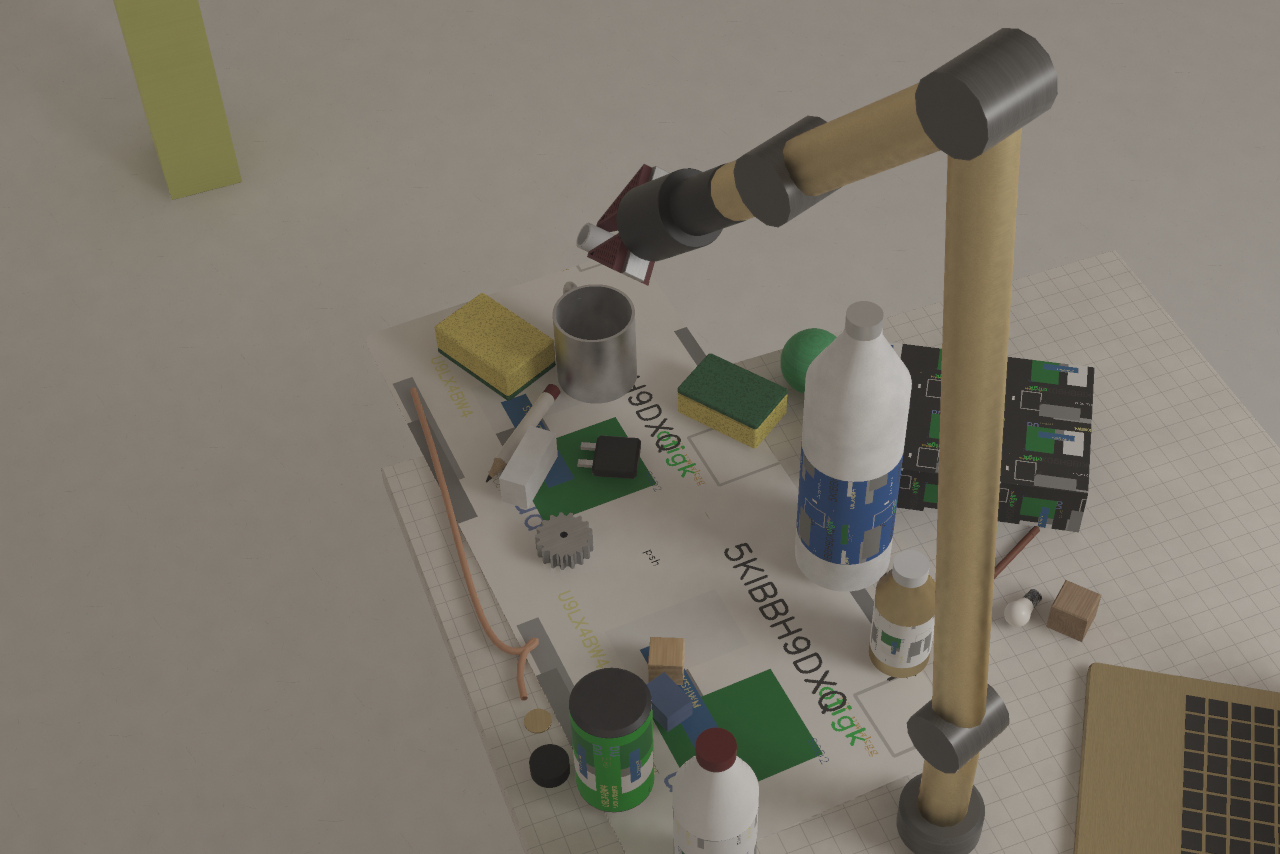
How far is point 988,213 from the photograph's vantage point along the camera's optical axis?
103.8 centimetres

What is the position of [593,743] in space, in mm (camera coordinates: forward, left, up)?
(1447, 37, -249)

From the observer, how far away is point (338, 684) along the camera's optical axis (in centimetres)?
258.5

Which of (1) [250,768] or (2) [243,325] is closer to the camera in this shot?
(1) [250,768]

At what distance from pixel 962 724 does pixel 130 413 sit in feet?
6.283

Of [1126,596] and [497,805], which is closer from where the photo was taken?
[1126,596]

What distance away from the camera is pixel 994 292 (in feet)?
3.539

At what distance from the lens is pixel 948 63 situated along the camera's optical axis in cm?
99.0

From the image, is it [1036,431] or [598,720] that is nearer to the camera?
[598,720]

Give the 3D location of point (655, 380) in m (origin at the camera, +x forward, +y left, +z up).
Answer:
(1.854, -0.016, 0.047)

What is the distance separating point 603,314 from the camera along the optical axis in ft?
6.067

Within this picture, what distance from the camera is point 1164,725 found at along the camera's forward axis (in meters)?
1.557

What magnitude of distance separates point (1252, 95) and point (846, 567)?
2.141 metres

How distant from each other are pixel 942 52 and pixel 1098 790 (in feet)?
7.410

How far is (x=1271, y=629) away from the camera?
5.363ft

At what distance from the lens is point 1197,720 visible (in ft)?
5.113

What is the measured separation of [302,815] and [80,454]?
0.777 m
